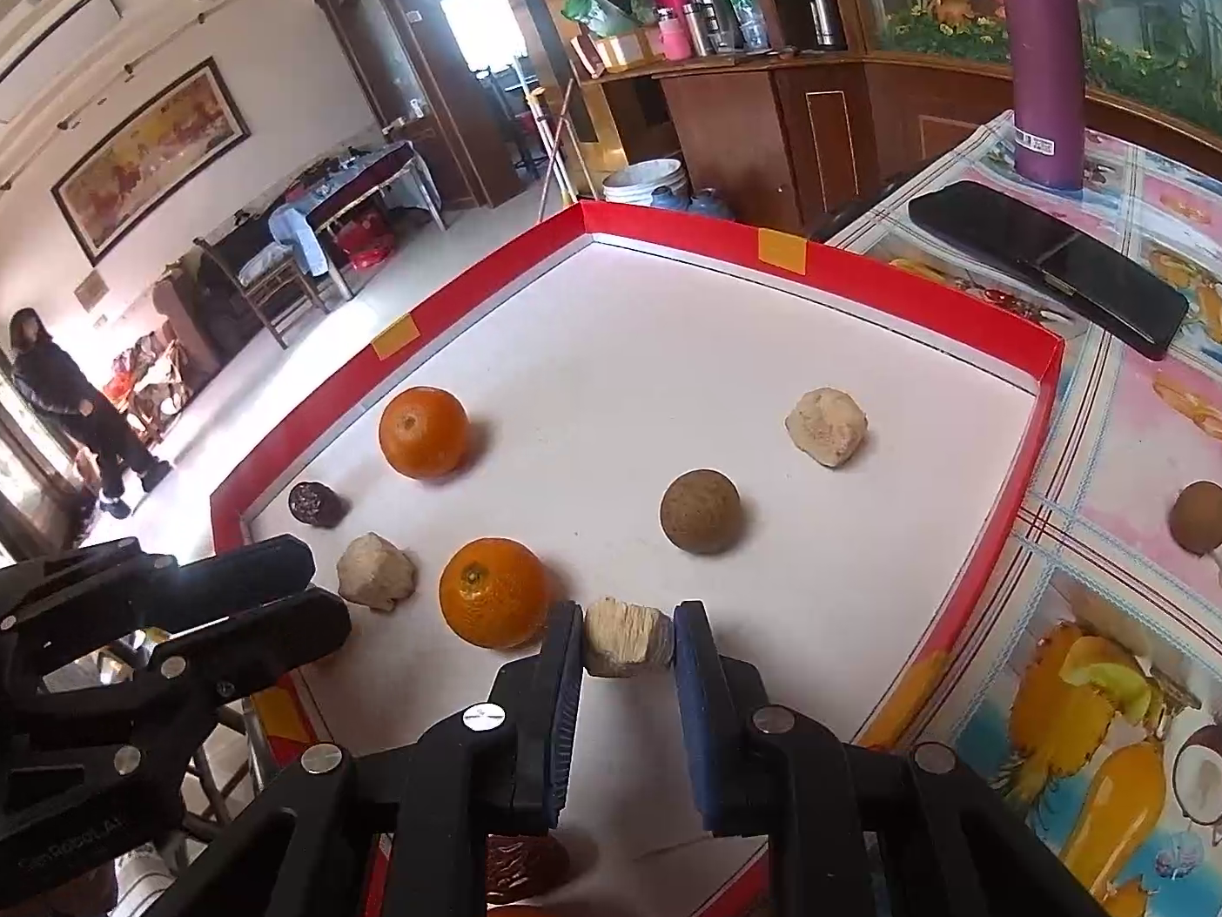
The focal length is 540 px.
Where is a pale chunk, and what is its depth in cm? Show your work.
Location: (627, 637)
Endpoints: (628, 603), (628, 676)
Size in pixels = 676 - 603 = 73 px
Physical size: about 1.6 cm
Depth = focal length * physical size / size in pixels = 540 * 1.6 / 73 = 11.8 cm
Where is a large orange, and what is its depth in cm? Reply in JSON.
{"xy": [493, 590], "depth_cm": 13.3}
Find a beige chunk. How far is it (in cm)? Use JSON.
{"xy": [826, 426], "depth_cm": 15.3}
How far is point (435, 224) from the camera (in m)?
3.448
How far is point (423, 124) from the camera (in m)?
3.032
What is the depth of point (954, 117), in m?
0.848
